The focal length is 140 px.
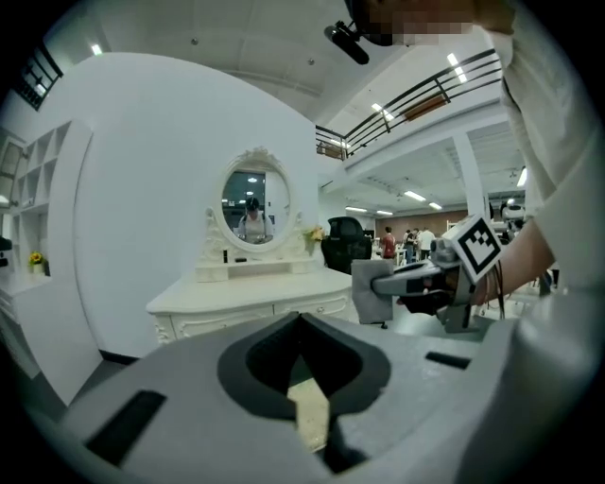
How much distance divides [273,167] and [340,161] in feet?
9.538

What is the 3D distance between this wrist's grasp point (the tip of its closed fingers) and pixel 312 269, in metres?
0.803

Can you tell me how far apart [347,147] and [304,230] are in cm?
348.2

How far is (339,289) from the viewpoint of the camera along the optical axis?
24.22 inches

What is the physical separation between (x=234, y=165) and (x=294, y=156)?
451mm

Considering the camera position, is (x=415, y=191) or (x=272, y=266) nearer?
(x=272, y=266)

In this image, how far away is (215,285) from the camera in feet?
2.017

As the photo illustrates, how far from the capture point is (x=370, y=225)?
4657 millimetres

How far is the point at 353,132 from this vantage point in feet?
9.745

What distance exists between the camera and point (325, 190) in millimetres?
4006

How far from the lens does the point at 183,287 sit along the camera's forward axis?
0.536 meters

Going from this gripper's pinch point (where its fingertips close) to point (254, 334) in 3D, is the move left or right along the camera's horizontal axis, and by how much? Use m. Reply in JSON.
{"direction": "left", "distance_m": 0.035}

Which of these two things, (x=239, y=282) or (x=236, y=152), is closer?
(x=239, y=282)

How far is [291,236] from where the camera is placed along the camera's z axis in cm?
96.7

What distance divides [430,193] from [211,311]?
5786mm

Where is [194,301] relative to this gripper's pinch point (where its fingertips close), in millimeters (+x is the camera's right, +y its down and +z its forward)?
(-410, 169, 320)

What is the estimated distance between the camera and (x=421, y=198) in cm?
377.9

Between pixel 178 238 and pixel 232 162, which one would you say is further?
pixel 232 162

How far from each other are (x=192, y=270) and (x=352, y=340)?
940 millimetres

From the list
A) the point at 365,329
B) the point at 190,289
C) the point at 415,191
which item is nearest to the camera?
the point at 365,329

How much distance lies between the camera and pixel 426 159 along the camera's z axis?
1953 mm

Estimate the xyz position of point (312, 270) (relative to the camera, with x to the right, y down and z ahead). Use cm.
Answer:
(6.0, 19.1, 90.1)

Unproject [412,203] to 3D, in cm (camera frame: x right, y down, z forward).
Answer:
(386.9, -132.6, 424.2)

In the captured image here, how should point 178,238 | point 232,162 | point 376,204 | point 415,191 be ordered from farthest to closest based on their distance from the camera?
point 376,204
point 415,191
point 232,162
point 178,238

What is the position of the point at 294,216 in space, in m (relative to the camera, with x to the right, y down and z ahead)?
(-0.060, -0.175, 0.977)

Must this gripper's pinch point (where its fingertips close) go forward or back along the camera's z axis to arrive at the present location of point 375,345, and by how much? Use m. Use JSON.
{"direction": "back", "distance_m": 0.053}

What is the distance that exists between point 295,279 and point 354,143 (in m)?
3.992
